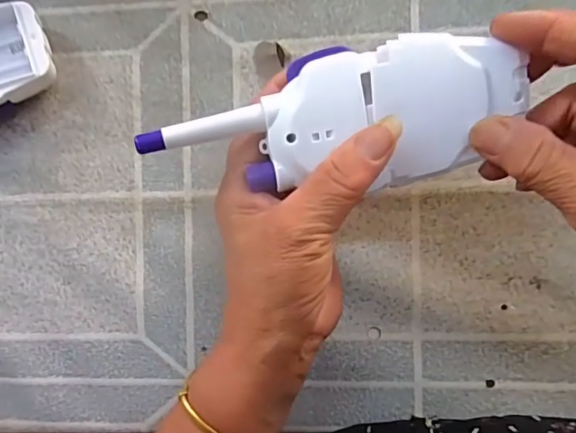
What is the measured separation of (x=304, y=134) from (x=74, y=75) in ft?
0.56

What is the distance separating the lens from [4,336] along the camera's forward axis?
0.981ft

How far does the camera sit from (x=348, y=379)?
0.30 m

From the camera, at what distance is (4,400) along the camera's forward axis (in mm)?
295

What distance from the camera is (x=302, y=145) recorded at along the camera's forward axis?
233 mm

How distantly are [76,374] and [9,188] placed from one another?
12.6cm

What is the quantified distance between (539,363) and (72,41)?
1.122 feet

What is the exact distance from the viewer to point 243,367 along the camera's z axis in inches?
9.28

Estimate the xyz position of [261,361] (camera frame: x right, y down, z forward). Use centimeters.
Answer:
(-1.3, 7.0, 23.3)

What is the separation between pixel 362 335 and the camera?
0.990 ft

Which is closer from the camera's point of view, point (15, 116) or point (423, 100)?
point (423, 100)

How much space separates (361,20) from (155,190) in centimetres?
15.8

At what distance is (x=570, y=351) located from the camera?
30.0 centimetres

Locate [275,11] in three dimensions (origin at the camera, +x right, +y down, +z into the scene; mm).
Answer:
(-10, -120, 318)

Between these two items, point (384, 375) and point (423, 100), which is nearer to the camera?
point (423, 100)

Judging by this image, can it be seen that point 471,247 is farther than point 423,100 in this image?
Yes

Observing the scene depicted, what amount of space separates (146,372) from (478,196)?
8.94 inches

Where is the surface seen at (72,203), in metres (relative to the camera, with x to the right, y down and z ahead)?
(-0.137, -0.008, 0.307)

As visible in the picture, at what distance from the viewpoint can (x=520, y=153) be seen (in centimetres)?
22.2

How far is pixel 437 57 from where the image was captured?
23.2 centimetres

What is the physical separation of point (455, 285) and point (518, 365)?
59 millimetres
